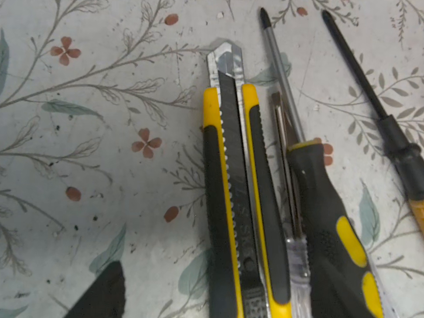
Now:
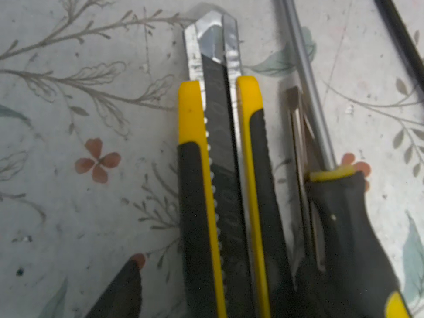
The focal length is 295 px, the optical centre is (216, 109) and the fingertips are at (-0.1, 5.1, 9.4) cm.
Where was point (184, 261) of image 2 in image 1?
[206, 210]
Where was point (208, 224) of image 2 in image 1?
[222, 180]
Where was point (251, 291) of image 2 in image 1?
[252, 227]
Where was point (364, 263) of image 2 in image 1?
[323, 199]
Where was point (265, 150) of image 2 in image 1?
[260, 132]
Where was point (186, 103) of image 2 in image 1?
[207, 101]
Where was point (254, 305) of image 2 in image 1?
[255, 236]
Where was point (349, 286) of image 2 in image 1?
[313, 214]
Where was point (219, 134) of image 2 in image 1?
[230, 122]
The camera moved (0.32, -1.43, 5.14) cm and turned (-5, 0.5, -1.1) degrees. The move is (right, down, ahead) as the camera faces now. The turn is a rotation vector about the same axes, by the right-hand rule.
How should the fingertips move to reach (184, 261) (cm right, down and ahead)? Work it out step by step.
In image 1: (206, 210)
Lens distortion: small
Without the rotation = (206, 210) rotated by (5, -0.5, 1.1) degrees = (202, 182)
Parallax in y = 182 - 261 = -79 px
Pixels from centre = 182 - 109 = 73 px
Depth = (focal length * move down - pixels from centre * move ahead) / parallax = (295 * (-1.43) - 73 * 5.14) / (-79) = (-421.85 - 375.22) / (-79) = -797.07 / (-79) = 10.1 cm
Right of the camera ~ -1.1 cm
Down from the camera ~ 4.9 cm
Offset = (right, down, depth) - fingertips = (-1.1, 4.9, 10.1) - (-0.1, 5.1, 9.4) = (-1.0, -0.2, 0.7) cm
Between the fingers? maybe
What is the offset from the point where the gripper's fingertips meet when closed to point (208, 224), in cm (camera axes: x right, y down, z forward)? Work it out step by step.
In image 1: (222, 180)
Lens distortion: small
Without the rotation = (222, 180) rotated by (5, -0.5, 1.1) degrees = (218, 153)
Parallax in y = 153 - 224 = -71 px
Pixels from centre = 153 - 109 = 44 px
Depth = (focal length * move down - pixels from centre * move ahead) / parallax = (295 * (-1.43) - 44 * 5.14) / (-71) = (-421.85 - 226.16) / (-71) = -648.01 / (-71) = 9.1 cm
Right of the camera ~ -0.3 cm
Down from the camera ~ 3.3 cm
Offset = (right, down, depth) - fingertips = (-0.3, 3.3, 9.1) - (-0.1, 5.1, 9.4) = (-0.2, -1.8, -0.3) cm
Between the fingers? maybe
